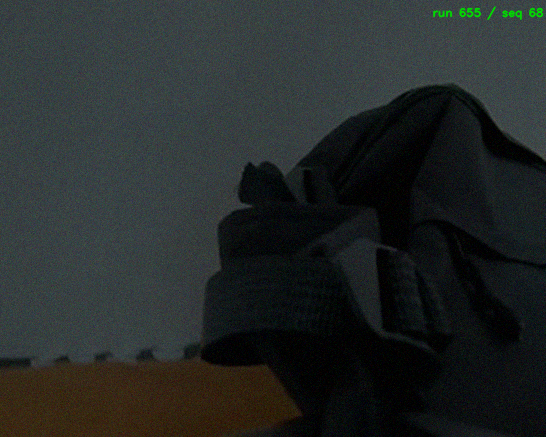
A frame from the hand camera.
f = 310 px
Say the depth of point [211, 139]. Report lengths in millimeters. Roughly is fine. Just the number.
407
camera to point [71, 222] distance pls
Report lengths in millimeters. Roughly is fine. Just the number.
410
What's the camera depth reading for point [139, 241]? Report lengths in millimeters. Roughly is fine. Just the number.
419
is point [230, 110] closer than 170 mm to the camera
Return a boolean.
false
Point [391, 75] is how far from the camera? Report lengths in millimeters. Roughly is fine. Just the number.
406
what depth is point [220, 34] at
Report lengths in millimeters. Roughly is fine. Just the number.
389
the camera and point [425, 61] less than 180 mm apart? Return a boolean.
false
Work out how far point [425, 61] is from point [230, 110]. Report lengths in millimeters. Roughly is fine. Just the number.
285
